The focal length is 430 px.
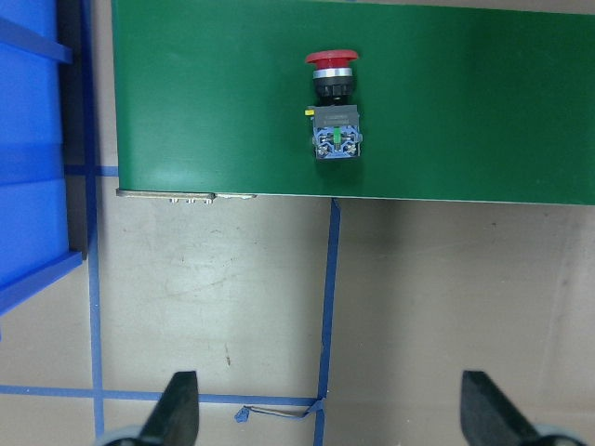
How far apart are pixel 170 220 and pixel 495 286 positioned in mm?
339

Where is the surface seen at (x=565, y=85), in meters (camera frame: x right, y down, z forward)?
(0.214, -0.112, 0.346)

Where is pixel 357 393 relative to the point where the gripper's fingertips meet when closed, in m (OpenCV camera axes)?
(0.050, 0.126, 0.309)

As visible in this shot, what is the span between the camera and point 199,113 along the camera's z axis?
34.3 centimetres

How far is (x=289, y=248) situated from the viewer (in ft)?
1.433

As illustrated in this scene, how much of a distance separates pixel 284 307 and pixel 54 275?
0.215 meters

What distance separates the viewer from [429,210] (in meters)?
0.432

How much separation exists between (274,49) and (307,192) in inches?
4.51

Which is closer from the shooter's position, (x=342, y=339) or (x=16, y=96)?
(x=16, y=96)

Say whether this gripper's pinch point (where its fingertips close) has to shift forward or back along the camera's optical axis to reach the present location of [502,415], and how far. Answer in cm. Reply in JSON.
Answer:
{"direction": "back", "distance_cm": 4.5}

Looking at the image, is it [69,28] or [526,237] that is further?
[526,237]

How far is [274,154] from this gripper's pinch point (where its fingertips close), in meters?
0.224

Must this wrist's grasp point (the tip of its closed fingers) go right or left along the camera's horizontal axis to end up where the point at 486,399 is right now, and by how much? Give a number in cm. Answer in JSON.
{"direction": "right", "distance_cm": 4.2}

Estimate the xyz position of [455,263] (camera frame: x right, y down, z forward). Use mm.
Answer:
(159, 40, 443)

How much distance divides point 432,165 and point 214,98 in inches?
7.27

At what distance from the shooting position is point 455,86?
1.130 feet

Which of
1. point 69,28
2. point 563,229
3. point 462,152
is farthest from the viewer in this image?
point 563,229

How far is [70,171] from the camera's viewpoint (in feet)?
1.367

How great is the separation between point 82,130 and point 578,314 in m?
0.538

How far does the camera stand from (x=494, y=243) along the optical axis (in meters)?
0.439

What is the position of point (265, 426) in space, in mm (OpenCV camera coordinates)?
(-38, 223, 474)

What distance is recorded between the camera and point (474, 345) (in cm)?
46.1

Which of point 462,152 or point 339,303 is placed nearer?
point 462,152

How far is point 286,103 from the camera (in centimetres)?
34.4

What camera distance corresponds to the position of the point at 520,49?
340 millimetres

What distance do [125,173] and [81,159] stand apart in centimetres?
9.8

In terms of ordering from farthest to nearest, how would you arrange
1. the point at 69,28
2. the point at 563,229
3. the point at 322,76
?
the point at 563,229, the point at 69,28, the point at 322,76
